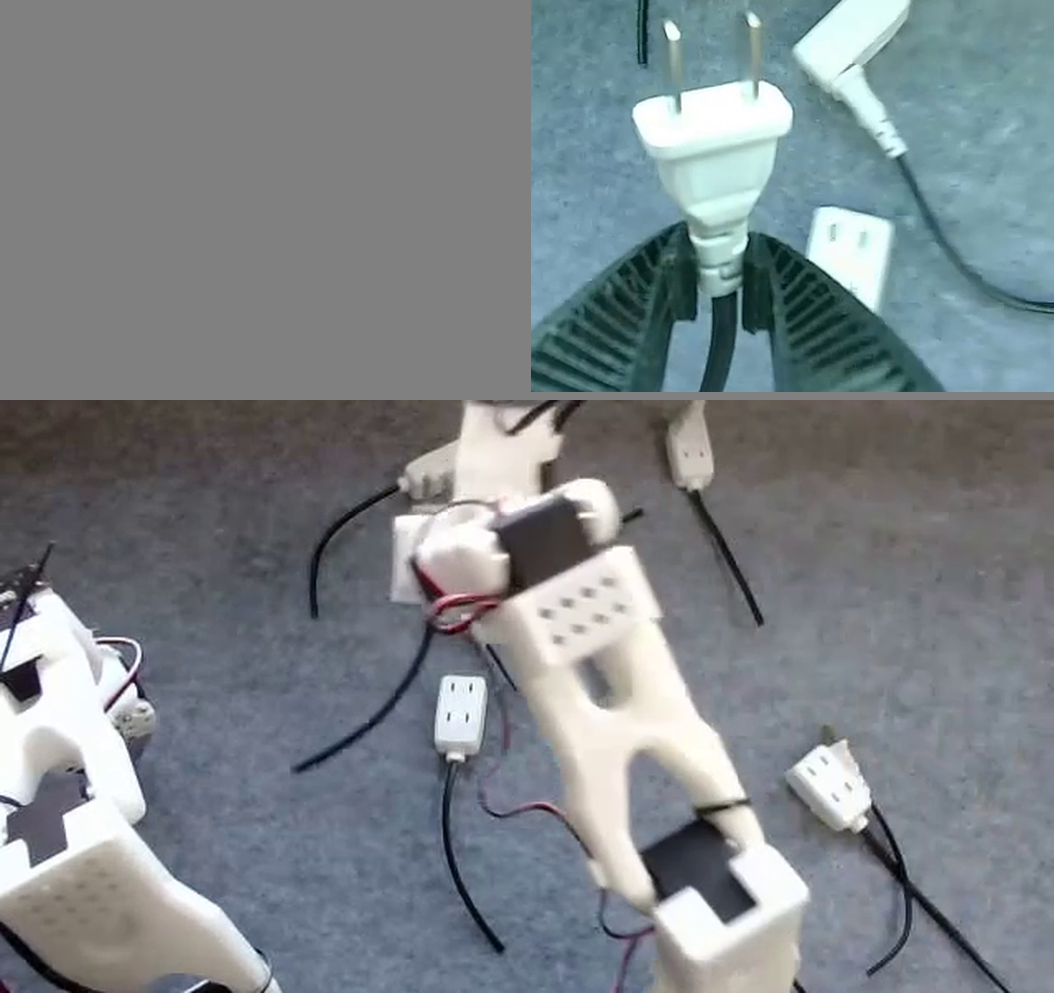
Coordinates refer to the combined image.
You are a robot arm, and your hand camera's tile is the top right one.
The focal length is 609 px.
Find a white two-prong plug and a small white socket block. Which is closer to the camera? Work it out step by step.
White two-prong plug: at (713, 136), depth: about 10.5 cm
Small white socket block: at (852, 255), depth: about 24.2 cm
Depths: 10.5 < 24.2
Answer: white two-prong plug
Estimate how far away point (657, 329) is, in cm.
10.4
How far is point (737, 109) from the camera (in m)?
0.108
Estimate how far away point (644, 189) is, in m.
0.287
